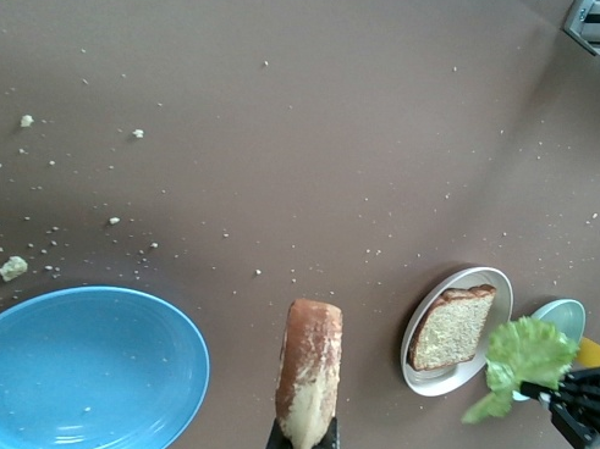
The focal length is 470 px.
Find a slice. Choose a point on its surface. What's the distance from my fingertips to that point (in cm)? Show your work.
Where the fingertips would meet: pixel (304, 444), depth ≈ 16.4 cm
Slice: pixel (447, 333), depth ≈ 60.4 cm
Ahead = object depth - fingertip depth = 60.4 - 16.4 = 44.0 cm
Right of the fingertips ≈ 15.5 cm
Down from the fingertips ≈ 2.5 cm
Total distance = √(ahead² + right² + down²) = √(44.0² + 15.5² + 2.5²) = 46.7 cm
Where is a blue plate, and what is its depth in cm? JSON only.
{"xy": [76, 384], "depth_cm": 38.8}
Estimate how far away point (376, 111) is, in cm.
44.1
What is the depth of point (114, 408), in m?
0.42
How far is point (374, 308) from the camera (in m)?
0.55
